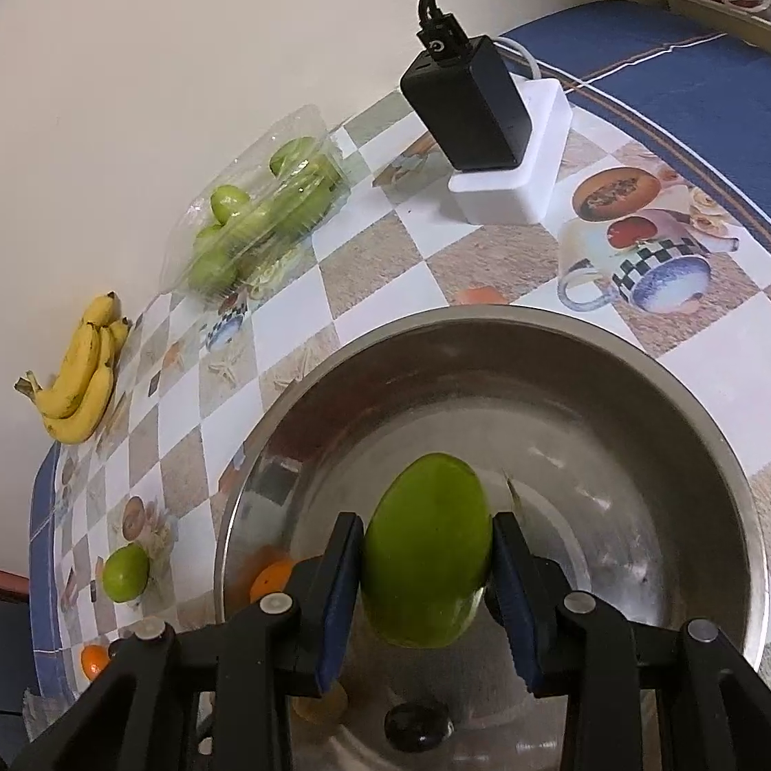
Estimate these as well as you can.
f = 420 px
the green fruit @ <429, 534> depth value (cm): 10
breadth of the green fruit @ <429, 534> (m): 0.03
